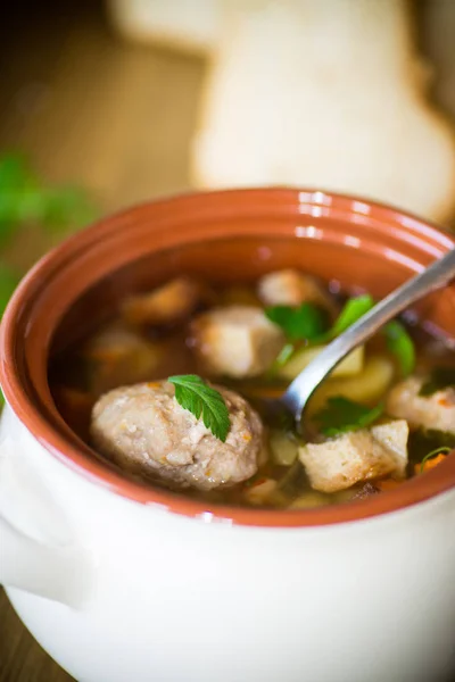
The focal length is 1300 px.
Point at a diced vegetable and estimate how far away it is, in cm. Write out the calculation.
Location: (312, 354)
Endpoints: (278, 368), (363, 360)
Span in pixels = √((363 − 278)² + (368 − 360)²) = 85 px
Physical span ≈ 2.6 cm
Distance from the camera = focal length × physical span ÷ span in pixels = 1300 × 2.6 ÷ 85 = 39.8 cm
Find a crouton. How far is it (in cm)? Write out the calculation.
Location: (356, 457)
Endpoints: (306, 471), (405, 443)
Span in pixels = √((405 − 306)² + (471 − 443)²) = 103 px
Physical span ≈ 2.7 cm
Distance from the camera = focal length × physical span ÷ span in pixels = 1300 × 2.7 ÷ 103 = 34.1 cm
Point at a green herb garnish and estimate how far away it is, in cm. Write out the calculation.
Location: (203, 402)
Endpoints: (178, 376), (228, 431)
Span in pixels = √((228 − 178)² + (431 − 376)²) = 74 px
Physical span ≈ 1.9 cm
Distance from the camera = focal length × physical span ÷ span in pixels = 1300 × 1.9 ÷ 74 = 33.4 cm
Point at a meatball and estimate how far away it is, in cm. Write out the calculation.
Location: (175, 438)
Endpoints: (93, 419), (259, 456)
Span in pixels = √((259 − 93)² + (456 − 419)²) = 170 px
Physical span ≈ 4.4 cm
Distance from the camera = focal length × physical span ÷ span in pixels = 1300 × 4.4 ÷ 170 = 33.6 cm
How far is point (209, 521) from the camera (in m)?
0.296
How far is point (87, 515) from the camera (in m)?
0.311
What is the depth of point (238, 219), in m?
0.405
